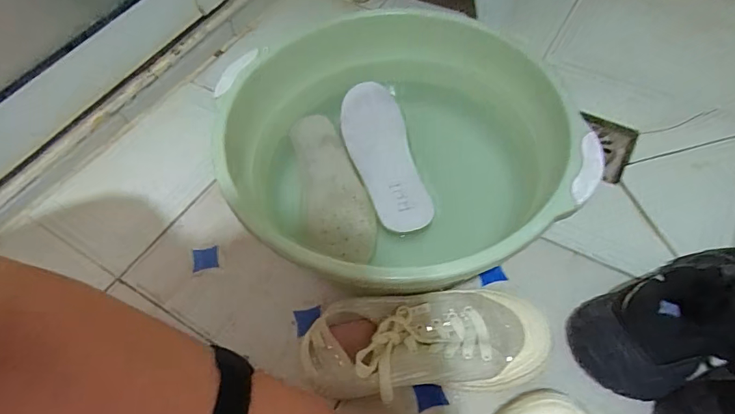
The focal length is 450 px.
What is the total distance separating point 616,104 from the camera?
710mm

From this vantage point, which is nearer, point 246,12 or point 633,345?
point 633,345

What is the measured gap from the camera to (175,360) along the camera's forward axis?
0.794 ft

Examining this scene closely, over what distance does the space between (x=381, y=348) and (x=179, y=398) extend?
0.729ft

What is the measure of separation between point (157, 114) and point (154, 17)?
0.14 m

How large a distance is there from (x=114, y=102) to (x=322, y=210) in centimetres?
39.2

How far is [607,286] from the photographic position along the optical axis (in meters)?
0.52

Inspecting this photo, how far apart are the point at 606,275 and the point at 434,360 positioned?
0.806ft

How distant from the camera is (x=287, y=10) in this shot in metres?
0.81

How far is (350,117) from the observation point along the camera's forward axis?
1.853 ft

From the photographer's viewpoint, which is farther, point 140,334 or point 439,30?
point 439,30

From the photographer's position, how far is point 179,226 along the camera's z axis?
0.58m

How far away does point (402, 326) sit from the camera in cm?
43.6

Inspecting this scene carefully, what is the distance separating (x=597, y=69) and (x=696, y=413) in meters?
0.53

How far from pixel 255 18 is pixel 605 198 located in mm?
630

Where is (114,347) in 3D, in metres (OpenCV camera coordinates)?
(-0.124, 0.069, 0.222)

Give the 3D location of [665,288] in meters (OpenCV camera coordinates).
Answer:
(0.268, 0.073, 0.407)

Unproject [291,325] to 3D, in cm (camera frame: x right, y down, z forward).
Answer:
(-8.4, 13.2, 50.4)

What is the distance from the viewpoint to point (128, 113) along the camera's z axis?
26.26 inches

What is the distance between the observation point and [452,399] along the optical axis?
0.45 meters

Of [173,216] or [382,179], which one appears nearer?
[382,179]

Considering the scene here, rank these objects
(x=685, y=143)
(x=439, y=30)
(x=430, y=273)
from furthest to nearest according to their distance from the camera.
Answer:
(x=685, y=143)
(x=439, y=30)
(x=430, y=273)

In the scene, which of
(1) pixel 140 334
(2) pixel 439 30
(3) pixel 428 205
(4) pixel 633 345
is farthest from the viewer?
(2) pixel 439 30
